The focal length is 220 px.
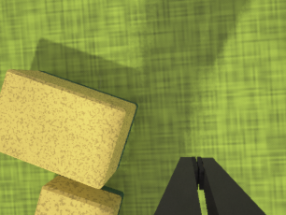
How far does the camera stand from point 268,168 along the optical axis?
184 mm

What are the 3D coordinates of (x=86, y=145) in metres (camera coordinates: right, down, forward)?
(-0.039, 0.027, 0.174)

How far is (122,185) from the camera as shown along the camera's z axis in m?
0.22

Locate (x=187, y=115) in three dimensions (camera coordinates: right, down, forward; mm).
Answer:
(40, 7, 194)

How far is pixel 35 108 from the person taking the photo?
7.08 inches

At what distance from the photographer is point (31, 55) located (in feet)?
0.72

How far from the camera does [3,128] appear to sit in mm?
188

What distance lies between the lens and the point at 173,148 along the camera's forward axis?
7.89 inches

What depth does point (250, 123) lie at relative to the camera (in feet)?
0.60

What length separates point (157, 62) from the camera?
194mm

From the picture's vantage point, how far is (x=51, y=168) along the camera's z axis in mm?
183
